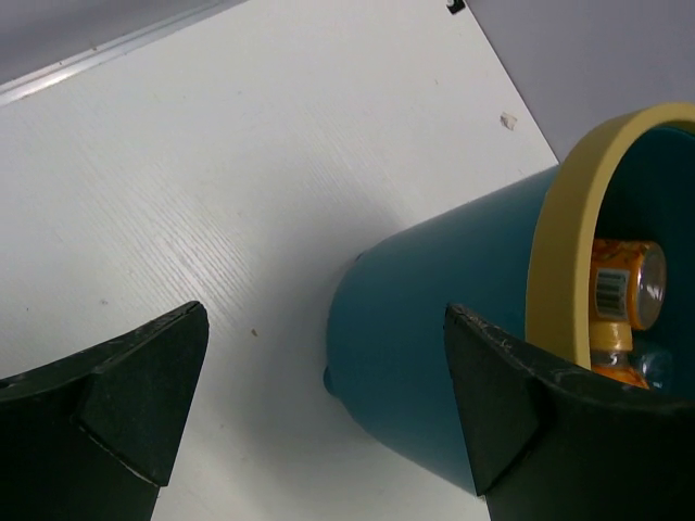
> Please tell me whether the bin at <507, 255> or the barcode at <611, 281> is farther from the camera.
The barcode is the more distant one.
